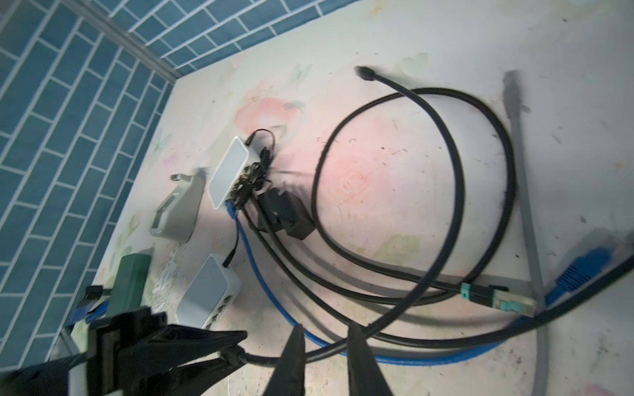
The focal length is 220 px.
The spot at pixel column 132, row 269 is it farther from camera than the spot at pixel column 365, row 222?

Yes.

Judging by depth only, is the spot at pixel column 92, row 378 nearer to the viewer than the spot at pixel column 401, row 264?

Yes.

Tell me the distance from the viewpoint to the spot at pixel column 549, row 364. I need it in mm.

About 155 mm.

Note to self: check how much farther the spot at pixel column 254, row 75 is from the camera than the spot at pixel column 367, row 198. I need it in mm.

About 210 mm.

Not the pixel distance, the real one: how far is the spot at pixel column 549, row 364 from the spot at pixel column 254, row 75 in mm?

About 569 mm.

